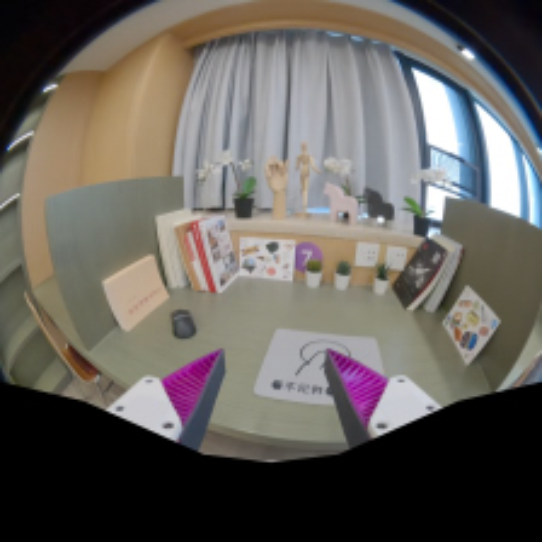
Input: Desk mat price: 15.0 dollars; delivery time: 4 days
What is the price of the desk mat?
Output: The desk mat costs 15.0 dollars.
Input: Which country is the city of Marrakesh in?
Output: Marrakesh is in Morocco.
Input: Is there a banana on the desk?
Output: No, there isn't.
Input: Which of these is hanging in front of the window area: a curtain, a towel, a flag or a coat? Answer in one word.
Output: Curtain
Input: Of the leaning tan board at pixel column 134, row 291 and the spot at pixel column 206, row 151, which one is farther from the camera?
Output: Of the spot at pixel column 206, row 151 and the leaning tan board at pixel column 134, row 291, the one sitting further away is the spot at pixel column 206, row 151.
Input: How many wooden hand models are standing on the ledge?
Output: Just one
